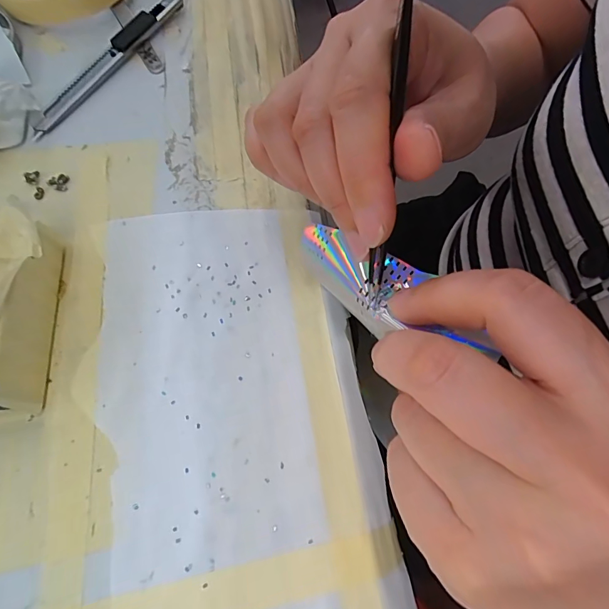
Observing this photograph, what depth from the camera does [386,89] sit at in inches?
4.44

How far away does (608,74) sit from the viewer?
158mm

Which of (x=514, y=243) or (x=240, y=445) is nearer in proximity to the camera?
(x=240, y=445)

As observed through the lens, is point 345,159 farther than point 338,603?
No

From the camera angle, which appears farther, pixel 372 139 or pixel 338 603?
pixel 338 603

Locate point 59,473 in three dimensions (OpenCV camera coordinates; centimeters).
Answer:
(-9.5, 6.5, 16.7)

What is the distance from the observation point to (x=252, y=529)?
160 millimetres

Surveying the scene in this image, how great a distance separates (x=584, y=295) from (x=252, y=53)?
233 mm

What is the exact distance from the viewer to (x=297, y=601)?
151mm

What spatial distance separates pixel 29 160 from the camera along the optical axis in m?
0.214

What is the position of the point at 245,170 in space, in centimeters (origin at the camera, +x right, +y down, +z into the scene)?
(-3.2, -7.5, 21.6)

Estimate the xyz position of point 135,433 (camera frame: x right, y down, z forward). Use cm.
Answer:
(-6.9, 5.2, 17.1)

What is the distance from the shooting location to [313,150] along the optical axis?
130mm

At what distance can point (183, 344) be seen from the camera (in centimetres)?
18.4

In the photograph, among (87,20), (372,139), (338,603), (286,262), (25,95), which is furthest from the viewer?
(87,20)

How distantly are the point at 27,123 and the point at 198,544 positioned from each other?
229 millimetres

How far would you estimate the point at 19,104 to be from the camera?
0.216m

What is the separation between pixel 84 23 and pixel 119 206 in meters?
0.139

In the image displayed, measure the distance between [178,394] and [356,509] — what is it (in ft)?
0.283

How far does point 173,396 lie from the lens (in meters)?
0.177

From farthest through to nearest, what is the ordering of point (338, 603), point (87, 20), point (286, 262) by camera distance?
point (87, 20)
point (286, 262)
point (338, 603)

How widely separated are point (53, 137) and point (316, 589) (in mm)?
250

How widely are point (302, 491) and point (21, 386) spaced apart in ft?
0.378
